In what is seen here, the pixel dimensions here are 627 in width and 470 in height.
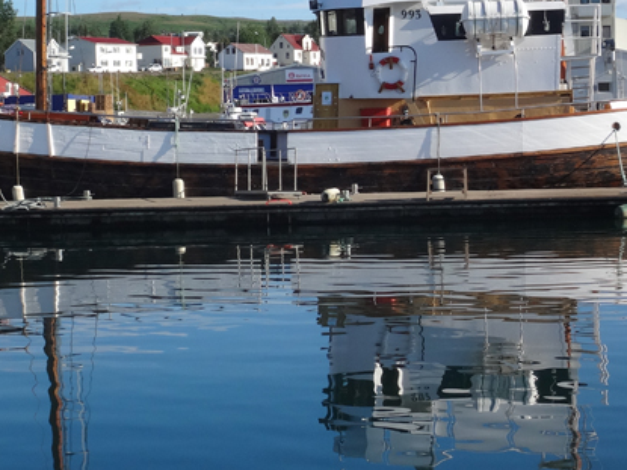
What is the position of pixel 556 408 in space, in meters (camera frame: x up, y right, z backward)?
(-1.65, 2.31, -11.19)

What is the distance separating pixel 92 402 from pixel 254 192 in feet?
56.6

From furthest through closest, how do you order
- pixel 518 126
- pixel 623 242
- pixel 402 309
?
pixel 518 126 → pixel 623 242 → pixel 402 309

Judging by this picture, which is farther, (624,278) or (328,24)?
(328,24)

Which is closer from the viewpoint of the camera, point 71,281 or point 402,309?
point 402,309

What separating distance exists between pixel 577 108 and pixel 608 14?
16233mm

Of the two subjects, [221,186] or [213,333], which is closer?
[213,333]

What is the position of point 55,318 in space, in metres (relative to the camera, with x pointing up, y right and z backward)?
(-1.20, -3.74, -17.00)

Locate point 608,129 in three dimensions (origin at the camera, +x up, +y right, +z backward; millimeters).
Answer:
(2747, 7646, -30430)

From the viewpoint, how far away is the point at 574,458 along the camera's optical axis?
31.3 ft

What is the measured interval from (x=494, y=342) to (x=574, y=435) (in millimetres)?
4373

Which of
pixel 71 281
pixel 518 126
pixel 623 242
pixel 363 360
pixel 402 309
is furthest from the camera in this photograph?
pixel 518 126

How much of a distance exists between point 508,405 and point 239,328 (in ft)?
17.8

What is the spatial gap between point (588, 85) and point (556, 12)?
2.11 m

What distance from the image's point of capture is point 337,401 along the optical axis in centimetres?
1171

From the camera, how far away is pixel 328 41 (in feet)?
102

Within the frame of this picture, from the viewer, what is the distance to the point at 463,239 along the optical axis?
25886 mm

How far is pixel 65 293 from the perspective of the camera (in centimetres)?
1935

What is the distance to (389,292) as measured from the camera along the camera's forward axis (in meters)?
18.9

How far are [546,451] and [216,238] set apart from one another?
58.4ft

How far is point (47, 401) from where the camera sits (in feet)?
39.0

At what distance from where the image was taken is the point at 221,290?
19.5 meters

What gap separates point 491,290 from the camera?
18818 mm
